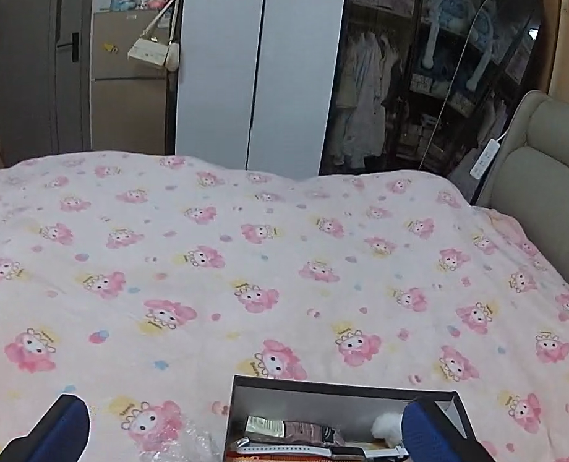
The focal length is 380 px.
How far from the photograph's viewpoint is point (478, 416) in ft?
1.650

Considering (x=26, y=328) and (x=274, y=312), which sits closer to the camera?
(x=26, y=328)

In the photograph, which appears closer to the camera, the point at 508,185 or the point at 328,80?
the point at 508,185

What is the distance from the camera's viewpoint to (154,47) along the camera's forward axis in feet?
5.417

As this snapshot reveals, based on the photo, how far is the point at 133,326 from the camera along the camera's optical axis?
56.4 cm

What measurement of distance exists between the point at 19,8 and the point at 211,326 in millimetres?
2685

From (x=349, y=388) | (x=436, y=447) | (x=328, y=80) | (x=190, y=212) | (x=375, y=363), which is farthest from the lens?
(x=328, y=80)

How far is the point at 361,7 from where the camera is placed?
1.748 meters

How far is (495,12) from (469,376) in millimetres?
2100

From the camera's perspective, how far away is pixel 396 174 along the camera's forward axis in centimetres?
130.8

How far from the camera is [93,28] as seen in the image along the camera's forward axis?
5.496 ft

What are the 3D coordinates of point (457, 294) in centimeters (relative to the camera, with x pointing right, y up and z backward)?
(39.6, -12.9, -79.4)

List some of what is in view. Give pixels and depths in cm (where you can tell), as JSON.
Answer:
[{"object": "clear wrapper", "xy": [180, 453]}, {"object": "bed", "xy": [183, 258], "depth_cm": 76.3}]

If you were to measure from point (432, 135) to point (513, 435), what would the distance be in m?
1.843

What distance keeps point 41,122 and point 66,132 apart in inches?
8.83

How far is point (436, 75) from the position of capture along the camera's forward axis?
1877mm

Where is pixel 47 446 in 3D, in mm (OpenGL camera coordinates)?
(-56, -50, -67)

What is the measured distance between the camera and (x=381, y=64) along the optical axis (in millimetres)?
1863
